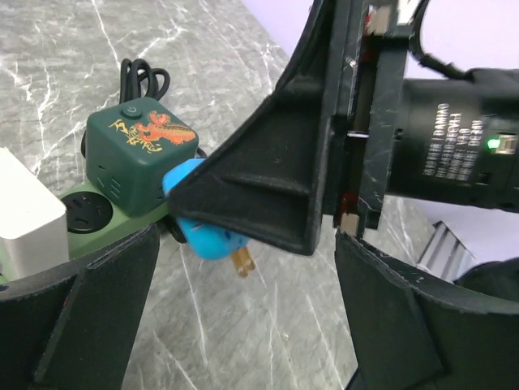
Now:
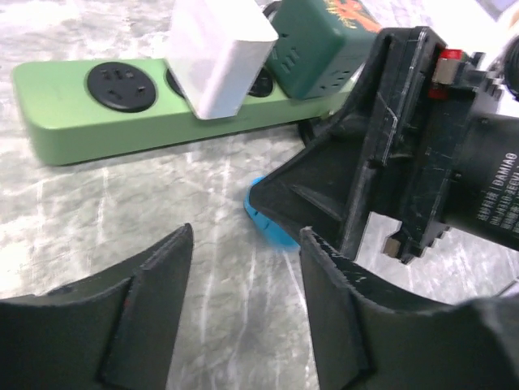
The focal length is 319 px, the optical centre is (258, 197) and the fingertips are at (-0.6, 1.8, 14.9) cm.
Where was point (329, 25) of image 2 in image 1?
[134, 158]
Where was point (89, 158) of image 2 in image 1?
out of view
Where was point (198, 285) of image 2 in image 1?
out of view
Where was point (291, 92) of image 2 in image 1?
[129, 211]
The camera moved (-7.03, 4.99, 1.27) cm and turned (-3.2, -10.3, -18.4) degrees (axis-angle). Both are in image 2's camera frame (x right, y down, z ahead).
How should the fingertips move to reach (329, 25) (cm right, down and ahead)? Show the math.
In image 1: (134, 158)
Lens distortion: small
With the camera's turn undone = (134, 158) rotated by (3.2, 10.3, 18.4) degrees = (215, 115)
Parallax in x = 215 - 329 = -114 px
Pixels from centre = 215 - 258 = -43 px
Depth = (focal length × move right - pixels from centre × move ahead) / parallax = (319 × (-7.03) - (-43) × 1.27) / (-114) = (-2242.57 - (-54.61)) / (-114) = -2187.96 / (-114) = 19.2 cm
Right of the camera = (x - centre x) × depth / focal length = (329 - 258) × 19.2 / 319 = 4.3 cm
Down from the camera = (y - centre y) × depth / focal length = (25 - 197) × 19.2 / 319 = -10.4 cm
Offset = (right, down, depth) - fingertips = (4.3, -10.4, 19.2) - (-0.6, 1.8, 14.9) = (4.9, -12.2, 4.3) cm
Would closing now pinch that exact spot? no
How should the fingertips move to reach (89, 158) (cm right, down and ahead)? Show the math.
In image 1: out of view, so can't triangulate
Depth by eye ≈ 17.6 cm
Right of the camera = (x - centre x) × depth / focal length = (89 - 258) × 17.6 / 319 = -9.3 cm
Down from the camera = (y - centre y) × depth / focal length = (158 - 197) × 17.6 / 319 = -2.2 cm
Offset = (right, down, depth) - fingertips = (-9.3, -2.2, 17.6) - (-0.6, 1.8, 14.9) = (-8.7, -4.0, 2.7) cm
Would closing now pinch that exact spot? no
